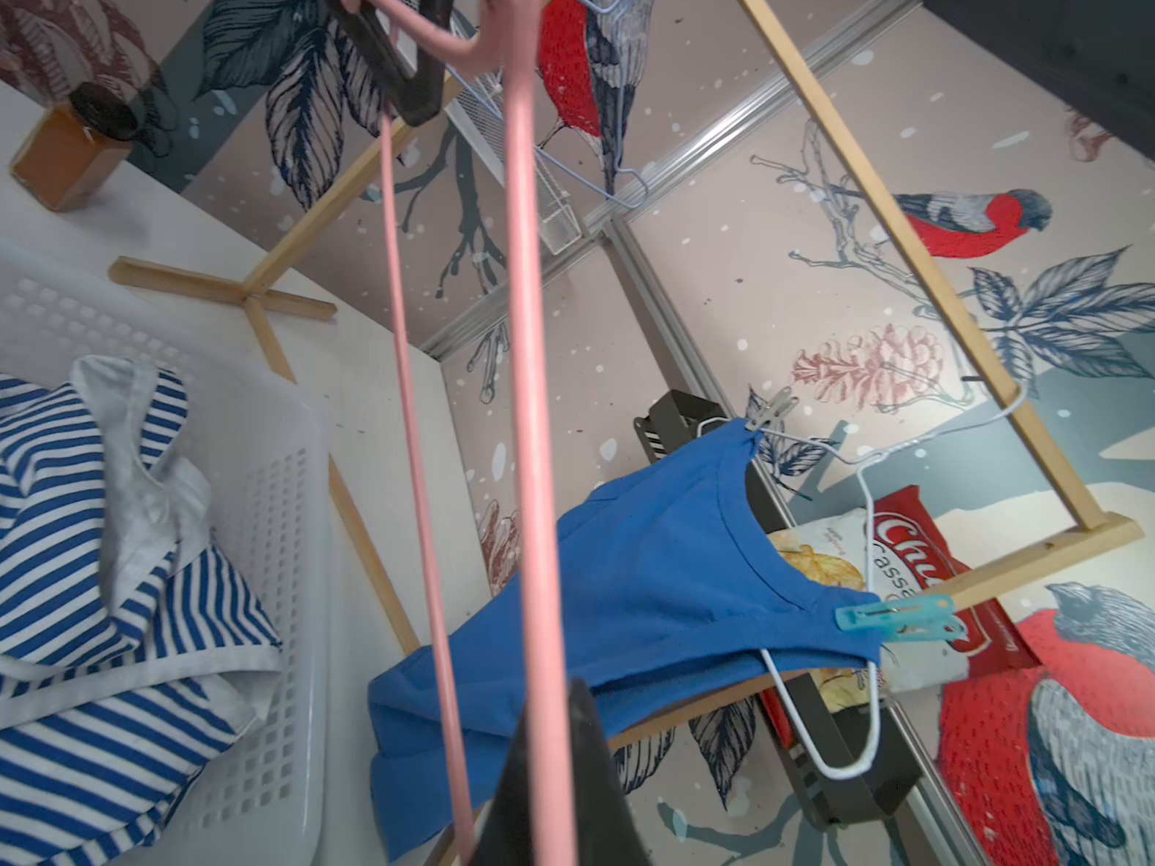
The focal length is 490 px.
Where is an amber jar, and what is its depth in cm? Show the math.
Position in the image: (75, 149)
Edge pixels: (32, 194), (118, 98)
Span in pixels = √((118 − 32)² + (194 − 98)²) = 129 px
True span ≈ 11.1 cm
Depth = focal length × true span / span in pixels = 490 × 11.1 / 129 = 42.2 cm
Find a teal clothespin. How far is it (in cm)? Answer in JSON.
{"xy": [917, 618], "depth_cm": 26.3}
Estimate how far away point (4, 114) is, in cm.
44.9
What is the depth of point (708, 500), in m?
0.44
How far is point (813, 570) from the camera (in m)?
0.50
